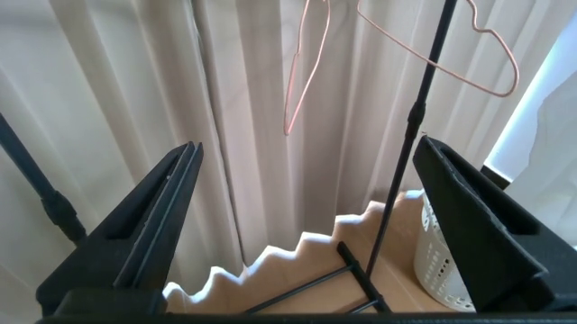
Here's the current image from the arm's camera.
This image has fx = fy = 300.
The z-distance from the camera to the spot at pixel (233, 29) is 675 mm.
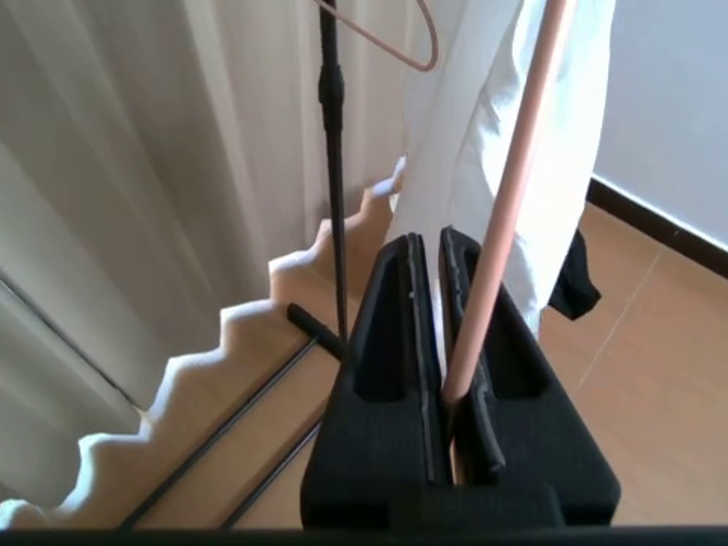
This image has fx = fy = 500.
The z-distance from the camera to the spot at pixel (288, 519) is 1099 mm.
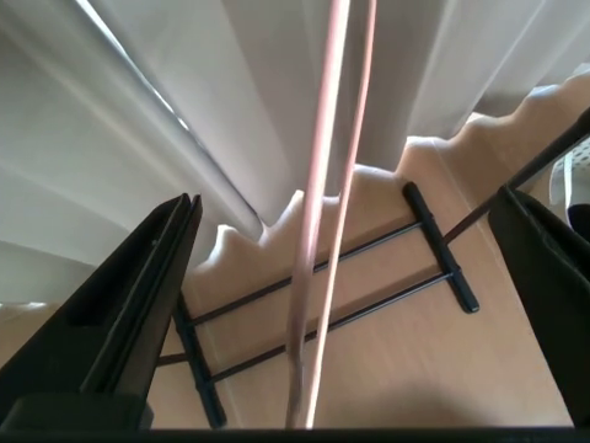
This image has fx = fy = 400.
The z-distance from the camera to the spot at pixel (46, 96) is 511 mm.
